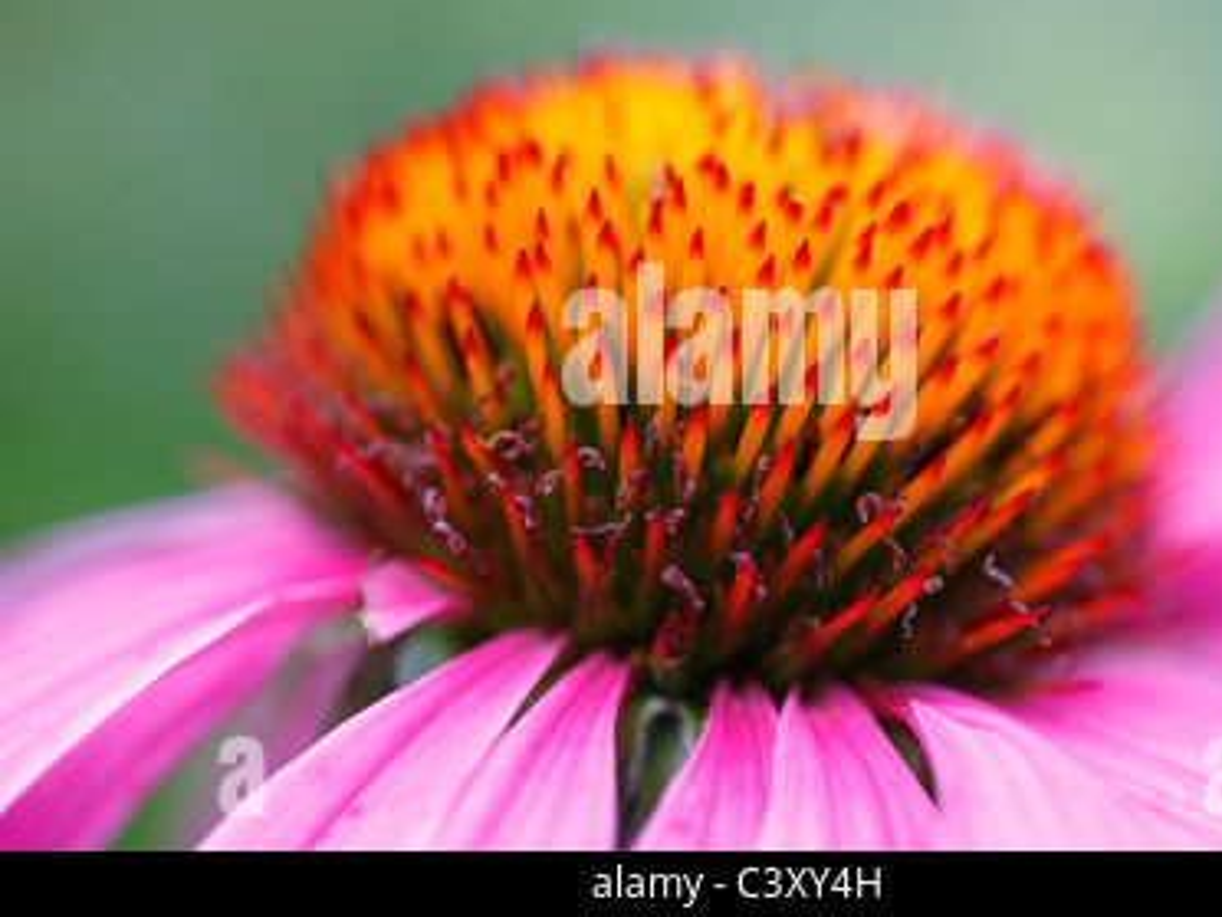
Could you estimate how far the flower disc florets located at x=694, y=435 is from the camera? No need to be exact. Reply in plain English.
The z-distance from the camera to the flower disc florets located at x=694, y=435 is 0.09 m.

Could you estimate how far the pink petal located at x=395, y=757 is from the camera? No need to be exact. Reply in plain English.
The z-distance from the camera to the pink petal located at x=395, y=757 is 0.09 m.

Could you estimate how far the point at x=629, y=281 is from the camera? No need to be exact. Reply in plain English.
The z-distance from the camera to the point at x=629, y=281 is 0.10 m.

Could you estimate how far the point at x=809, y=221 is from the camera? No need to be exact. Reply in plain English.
The z-distance from the camera to the point at x=809, y=221 is 0.10 m.

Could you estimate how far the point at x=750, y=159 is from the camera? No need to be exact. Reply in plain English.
The z-distance from the camera to the point at x=750, y=159 is 0.10 m.

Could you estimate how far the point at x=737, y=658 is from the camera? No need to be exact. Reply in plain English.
The z-distance from the camera to the point at x=737, y=658 is 0.10 m.

